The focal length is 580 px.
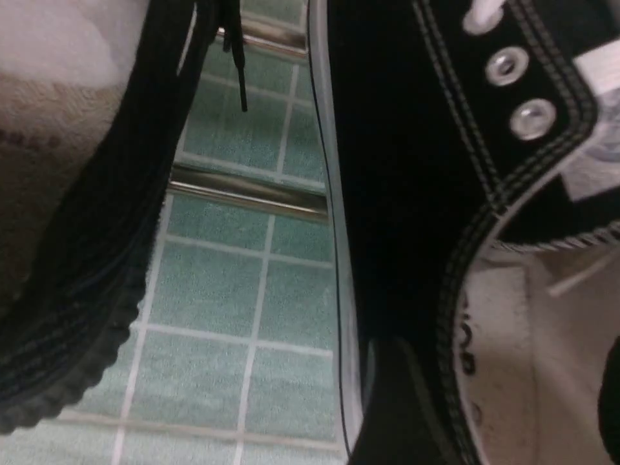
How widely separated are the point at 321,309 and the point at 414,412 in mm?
175

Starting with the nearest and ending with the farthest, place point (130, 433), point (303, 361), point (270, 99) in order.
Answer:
point (130, 433) → point (303, 361) → point (270, 99)

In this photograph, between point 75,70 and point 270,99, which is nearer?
point 75,70

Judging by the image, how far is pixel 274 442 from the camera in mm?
245

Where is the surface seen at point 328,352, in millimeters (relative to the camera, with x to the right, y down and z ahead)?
(8, 53, 259)

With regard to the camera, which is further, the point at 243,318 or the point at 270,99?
the point at 270,99

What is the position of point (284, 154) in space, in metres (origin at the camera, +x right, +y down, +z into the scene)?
(-0.012, -0.037, 0.280)

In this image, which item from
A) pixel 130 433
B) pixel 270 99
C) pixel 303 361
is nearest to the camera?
pixel 130 433

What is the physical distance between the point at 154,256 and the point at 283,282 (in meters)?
0.058

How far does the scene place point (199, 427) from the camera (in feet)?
0.783

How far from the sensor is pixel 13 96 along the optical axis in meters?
0.248

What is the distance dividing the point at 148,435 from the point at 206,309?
0.056m

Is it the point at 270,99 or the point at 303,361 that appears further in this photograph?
the point at 270,99

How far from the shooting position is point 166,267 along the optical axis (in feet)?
0.822

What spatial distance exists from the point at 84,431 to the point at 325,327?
0.355 ft

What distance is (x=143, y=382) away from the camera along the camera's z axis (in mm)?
237

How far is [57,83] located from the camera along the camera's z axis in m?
0.254

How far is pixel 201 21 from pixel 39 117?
0.111 meters

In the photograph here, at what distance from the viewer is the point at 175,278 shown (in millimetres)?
250

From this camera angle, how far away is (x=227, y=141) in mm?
274

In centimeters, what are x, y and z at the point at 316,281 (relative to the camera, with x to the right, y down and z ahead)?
(0.3, 2.3, 26.7)

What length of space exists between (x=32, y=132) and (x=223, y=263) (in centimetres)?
9.9

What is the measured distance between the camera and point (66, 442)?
224 mm
